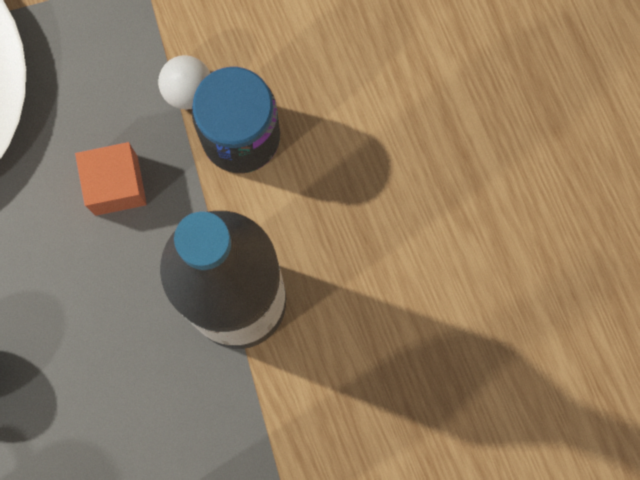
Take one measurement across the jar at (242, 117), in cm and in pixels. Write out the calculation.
Physical size: about 6.2 cm
Edges: (197, 133), (276, 106)
Size in the image = sqrt((276 - 197)^2 + (133 - 106)^2) = 83 px
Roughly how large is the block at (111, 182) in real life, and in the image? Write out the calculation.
Physical size: about 5.3 cm
Edges: (104, 147), (117, 210)
Size in the image = sqrt((117 - 104)^2 + (210 - 147)^2) = 64 px
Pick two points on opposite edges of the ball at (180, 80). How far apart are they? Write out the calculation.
Physical size: about 4.1 cm
Edges: (169, 103), (192, 57)
Size in the image = sqrt((192 - 169)^2 + (103 - 57)^2) = 51 px
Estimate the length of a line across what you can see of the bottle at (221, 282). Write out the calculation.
Physical size: about 7.4 cm
Edges: (188, 320), (266, 233)
Size in the image = sqrt((266 - 188)^2 + (320 - 233)^2) = 117 px
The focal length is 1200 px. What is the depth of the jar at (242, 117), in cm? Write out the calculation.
Depth = focal length * physical size / size in the image = 1200 * 6.2 / 83 = 89.6 cm
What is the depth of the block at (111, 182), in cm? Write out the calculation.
Depth = focal length * physical size / size in the image = 1200 * 5.3 / 64 = 99.4 cm
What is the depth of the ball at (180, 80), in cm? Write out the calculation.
Depth = focal length * physical size / size in the image = 1200 * 4.1 / 51 = 96.5 cm
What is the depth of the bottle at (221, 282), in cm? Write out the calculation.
Depth = focal length * physical size / size in the image = 1200 * 7.4 / 117 = 75.9 cm
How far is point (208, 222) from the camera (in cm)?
65.7
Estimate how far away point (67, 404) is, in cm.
93.9
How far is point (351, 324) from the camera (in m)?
0.950
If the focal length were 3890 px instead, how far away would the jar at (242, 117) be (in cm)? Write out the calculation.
Depth = focal length * physical size / size in the image = 3890 * 6.2 / 83 = 290.6 cm
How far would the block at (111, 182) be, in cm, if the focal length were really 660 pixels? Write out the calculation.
Depth = focal length * physical size / size in the image = 660 * 5.3 / 64 = 54.7 cm
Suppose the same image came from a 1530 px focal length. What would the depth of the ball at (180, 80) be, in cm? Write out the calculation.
Depth = focal length * physical size / size in the image = 1530 * 4.1 / 51 = 123.0 cm
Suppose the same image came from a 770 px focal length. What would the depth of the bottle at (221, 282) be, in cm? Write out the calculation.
Depth = focal length * physical size / size in the image = 770 * 7.4 / 117 = 48.7 cm
